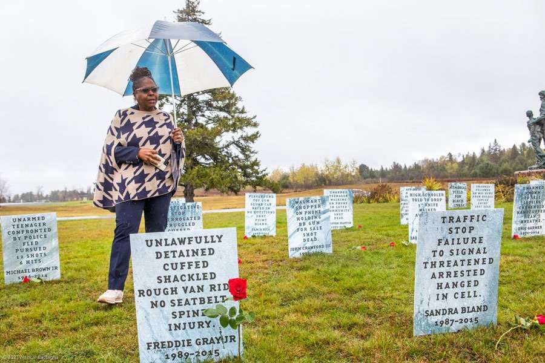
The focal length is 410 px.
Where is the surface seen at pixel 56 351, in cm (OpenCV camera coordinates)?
(-153, 120, 288)

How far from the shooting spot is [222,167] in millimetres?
24484

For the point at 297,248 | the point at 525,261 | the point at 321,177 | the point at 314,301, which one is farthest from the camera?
the point at 321,177

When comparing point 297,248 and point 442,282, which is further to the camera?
point 297,248

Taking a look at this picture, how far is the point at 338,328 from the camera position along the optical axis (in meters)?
3.22

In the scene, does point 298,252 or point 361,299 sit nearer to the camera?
point 361,299

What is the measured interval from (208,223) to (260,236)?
19.4 feet

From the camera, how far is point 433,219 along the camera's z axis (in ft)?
9.56

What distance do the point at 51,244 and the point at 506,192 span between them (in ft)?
65.6

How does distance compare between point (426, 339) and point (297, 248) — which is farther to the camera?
point (297, 248)

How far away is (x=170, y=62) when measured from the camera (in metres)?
4.42

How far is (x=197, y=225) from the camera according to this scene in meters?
7.45

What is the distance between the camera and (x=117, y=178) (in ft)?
11.8

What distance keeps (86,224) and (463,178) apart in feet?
97.0

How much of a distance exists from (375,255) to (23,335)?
4.64 m

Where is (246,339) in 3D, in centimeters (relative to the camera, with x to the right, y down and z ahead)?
(-19, 115, 298)

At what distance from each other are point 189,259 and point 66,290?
2.99 metres

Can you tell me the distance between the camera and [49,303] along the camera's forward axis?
13.9ft

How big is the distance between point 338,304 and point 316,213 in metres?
2.89

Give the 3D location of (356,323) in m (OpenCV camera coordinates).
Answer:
(0.68, 1.14, 3.28)

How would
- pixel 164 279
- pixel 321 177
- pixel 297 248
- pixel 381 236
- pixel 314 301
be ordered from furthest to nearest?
pixel 321 177
pixel 381 236
pixel 297 248
pixel 314 301
pixel 164 279

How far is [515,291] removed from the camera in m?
4.06

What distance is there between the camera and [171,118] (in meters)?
3.93
